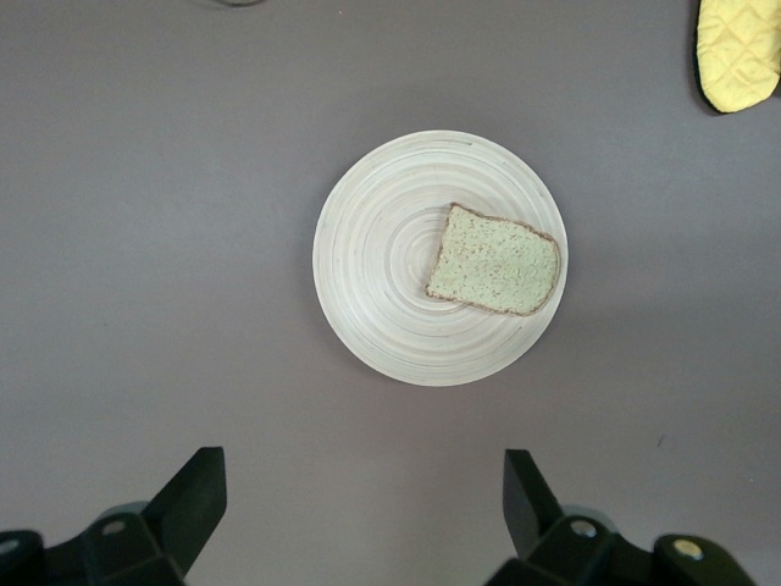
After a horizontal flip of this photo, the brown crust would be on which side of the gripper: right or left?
left
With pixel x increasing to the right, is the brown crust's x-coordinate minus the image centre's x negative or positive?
positive
